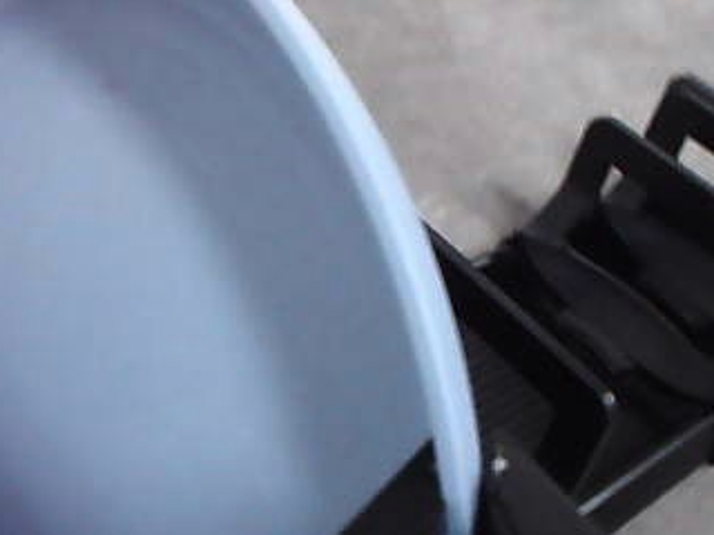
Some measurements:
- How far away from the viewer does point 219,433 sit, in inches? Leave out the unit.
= 6.7
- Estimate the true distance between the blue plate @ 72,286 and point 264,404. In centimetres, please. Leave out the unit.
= 4.5
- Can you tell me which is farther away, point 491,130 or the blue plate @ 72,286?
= point 491,130
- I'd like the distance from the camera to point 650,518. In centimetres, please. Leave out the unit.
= 33.8
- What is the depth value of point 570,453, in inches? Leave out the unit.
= 10.4
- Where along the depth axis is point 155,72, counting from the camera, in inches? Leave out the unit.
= 6.4
